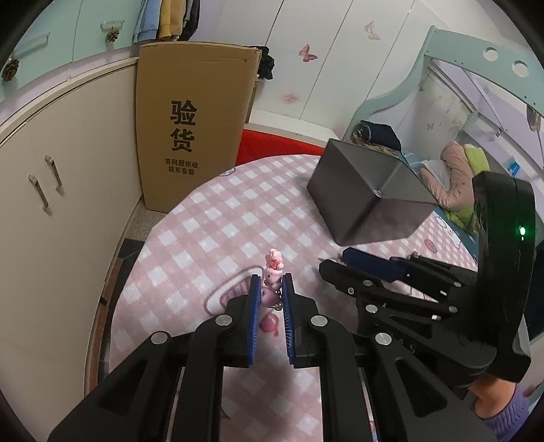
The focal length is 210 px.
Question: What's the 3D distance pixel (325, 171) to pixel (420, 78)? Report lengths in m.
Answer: Roughly 1.734 m.

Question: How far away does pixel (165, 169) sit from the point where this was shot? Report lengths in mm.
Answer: 833 mm.

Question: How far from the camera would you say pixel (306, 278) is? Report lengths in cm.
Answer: 16.9 cm from the camera.

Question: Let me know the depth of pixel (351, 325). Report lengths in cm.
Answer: About 15.0 cm from the camera.

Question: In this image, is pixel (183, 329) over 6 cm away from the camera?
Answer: Yes

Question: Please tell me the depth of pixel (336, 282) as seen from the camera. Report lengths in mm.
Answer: That's 148 mm.

